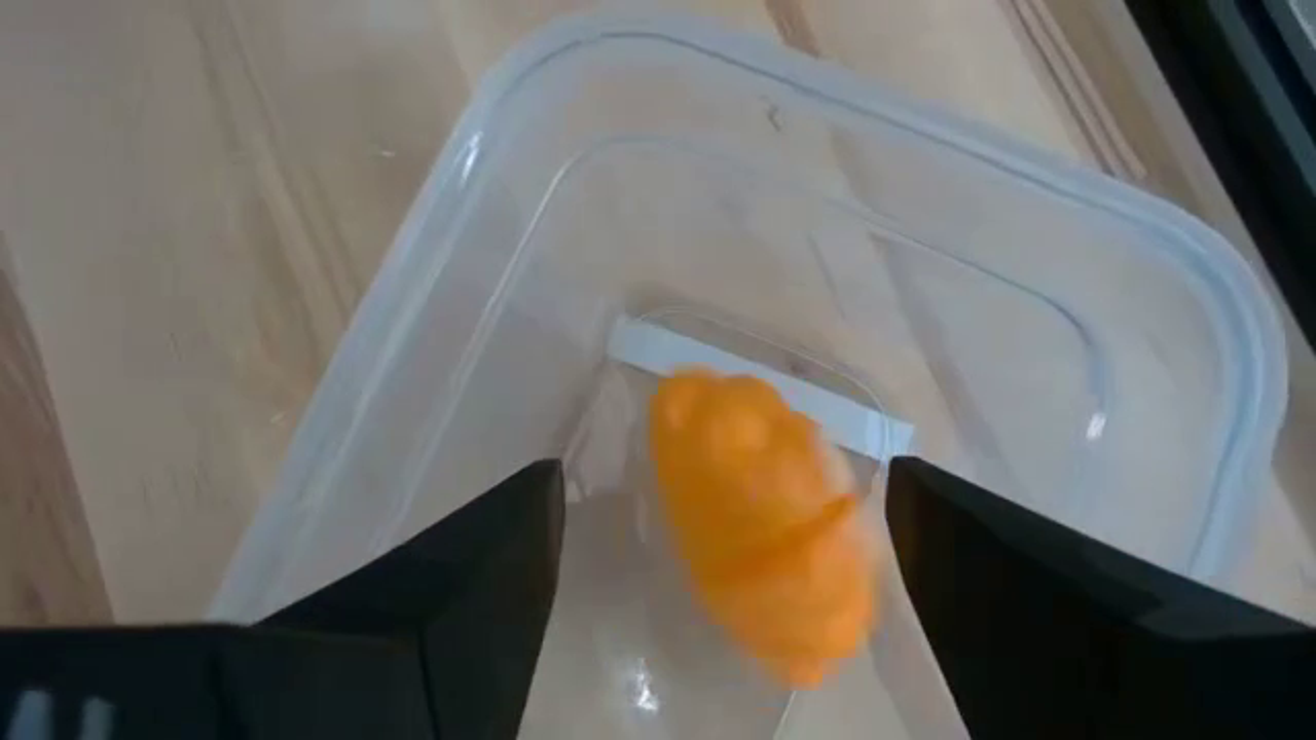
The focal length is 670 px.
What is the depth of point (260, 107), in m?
0.18
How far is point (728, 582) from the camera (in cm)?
13.9
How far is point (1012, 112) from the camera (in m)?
0.19
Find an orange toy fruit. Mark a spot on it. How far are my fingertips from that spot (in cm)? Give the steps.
Where the fingertips would meet: at (736, 485), depth ~ 10.9 cm
Orange toy fruit: at (755, 484), depth ~ 13.7 cm
Forward = object depth - fingertip depth = 13.7 - 10.9 = 2.8 cm
Right of the fingertips ~ 0.7 cm
Down from the fingertips ~ 0.4 cm
Total distance = sqrt(forward**2 + right**2 + down**2) = sqrt(2.8**2 + 0.7**2 + 0.4**2) = 2.9 cm
